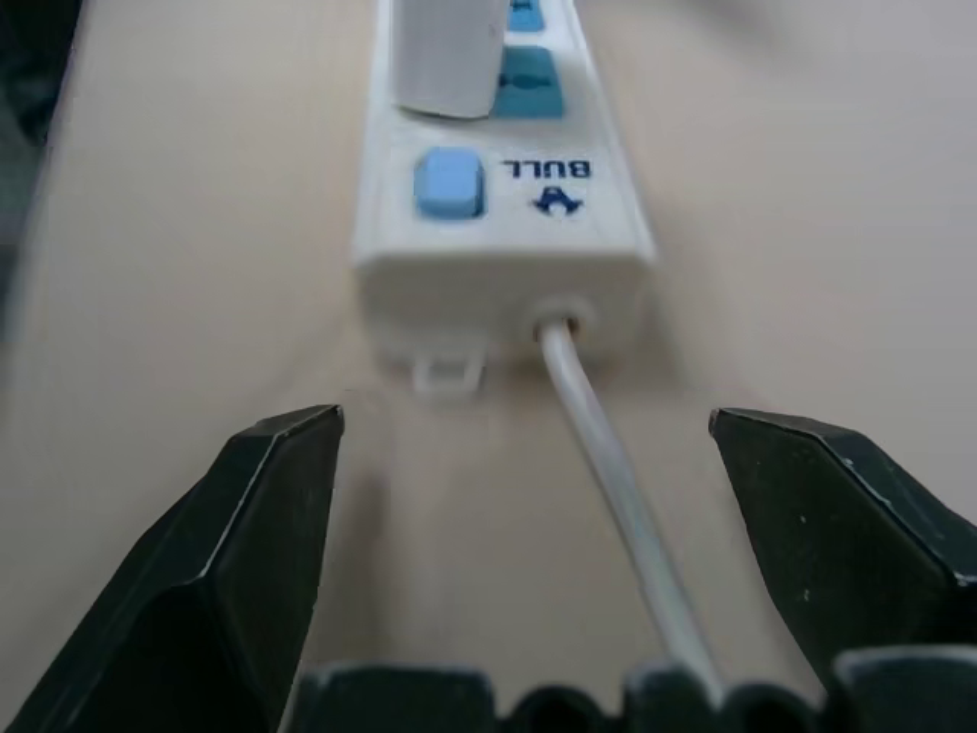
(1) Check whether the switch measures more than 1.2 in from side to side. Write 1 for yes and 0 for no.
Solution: 0
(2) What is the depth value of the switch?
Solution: About 4.4 in.
